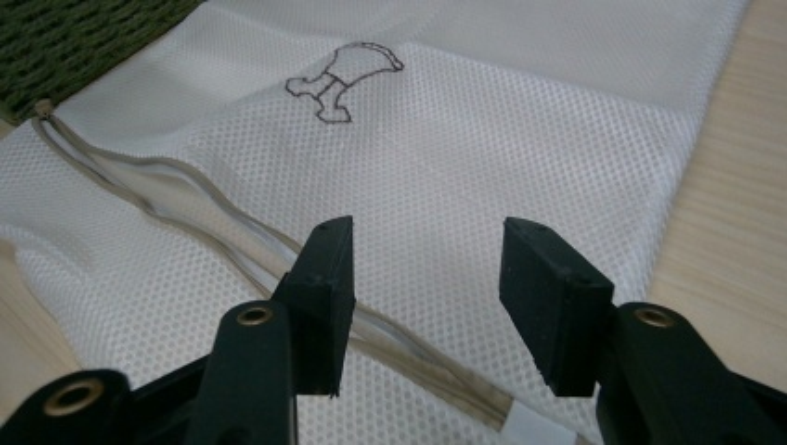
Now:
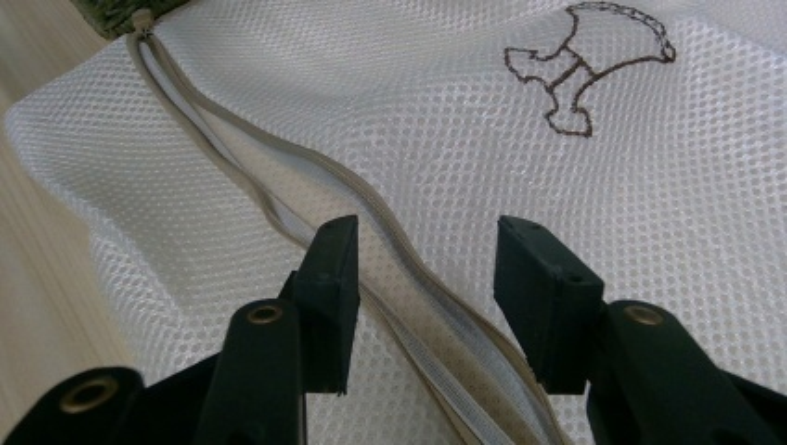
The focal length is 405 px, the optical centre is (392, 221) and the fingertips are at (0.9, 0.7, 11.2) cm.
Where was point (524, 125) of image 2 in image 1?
[301, 121]
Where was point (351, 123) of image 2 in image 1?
[184, 136]
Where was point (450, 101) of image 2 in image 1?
[247, 114]
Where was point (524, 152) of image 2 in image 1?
[303, 137]
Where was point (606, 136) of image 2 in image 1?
[361, 120]
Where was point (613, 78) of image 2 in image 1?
[359, 85]
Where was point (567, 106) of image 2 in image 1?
[330, 106]
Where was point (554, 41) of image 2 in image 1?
[317, 70]
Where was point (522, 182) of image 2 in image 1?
[305, 155]
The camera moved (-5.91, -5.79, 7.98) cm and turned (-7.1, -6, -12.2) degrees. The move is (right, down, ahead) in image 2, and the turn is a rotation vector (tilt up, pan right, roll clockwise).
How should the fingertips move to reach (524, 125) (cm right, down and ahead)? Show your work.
Match in image 1: (301, 121)
Lens distortion: small
With the camera's turn undone = (301, 121) rotated by (7.1, 6, 12.2) degrees = (371, 55)
Parallax in x = 371 - 524 = -153 px
Pixels from centre = 371 - 392 = -21 px
Depth = (focal length · move right - pixels from centre · move ahead) / parallax = (405 · (-5.91) - (-21) · 7.98) / (-153) = (-2393.55 - (-167.58)) / (-153) = -2225.97 / (-153) = 14.5 cm
Right of the camera = (x - centre x) · depth / focal length = (524 - 392) · 14.5 / 405 = 4.7 cm
Down from the camera = (y - centre y) · depth / focal length = (125 - 221) · 14.5 / 405 = -3.4 cm
From the fingertips = (right, down, depth) - fingertips = (4.7, -3.4, 14.5) - (0.9, 0.7, 11.2) = (3.8, -4.1, 3.3) cm
Between the fingers? no
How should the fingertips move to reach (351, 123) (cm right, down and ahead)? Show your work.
Match in image 1: (184, 136)
Lens distortion: small
With the camera's turn undone = (184, 136) rotated by (7.1, 6, 12.2) degrees = (255, 49)
Parallax in x = 255 - 351 = -96 px
Pixels from centre = 255 - 392 = -137 px
Depth = (focal length · move right - pixels from centre · move ahead) / parallax = (405 · (-5.91) - (-137) · 7.98) / (-96) = (-2393.55 - (-1093.26)) / (-96) = -1300.29 / (-96) = 13.5 cm
Right of the camera = (x - centre x) · depth / focal length = (351 - 392) · 13.5 / 405 = -1.4 cm
Down from the camera = (y - centre y) · depth / focal length = (123 - 221) · 13.5 / 405 = -3.3 cm
From the fingertips = (right, down, depth) - fingertips = (-1.4, -3.3, 13.5) - (0.9, 0.7, 11.2) = (-2.3, -4.0, 2.3) cm
Between the fingers? no
